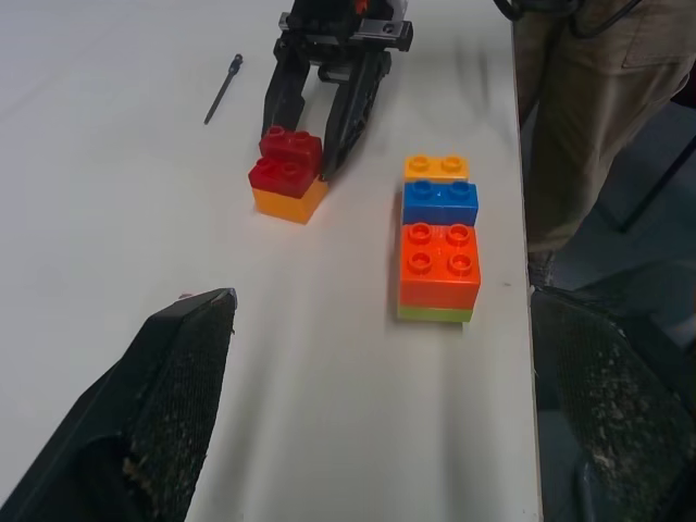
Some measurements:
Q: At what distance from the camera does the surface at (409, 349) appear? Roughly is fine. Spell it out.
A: Nineteen centimetres.
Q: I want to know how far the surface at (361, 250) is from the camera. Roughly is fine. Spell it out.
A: Twenty-two centimetres.
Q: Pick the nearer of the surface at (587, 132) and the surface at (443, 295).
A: The surface at (443, 295).
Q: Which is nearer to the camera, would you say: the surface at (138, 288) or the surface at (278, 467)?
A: The surface at (278, 467).
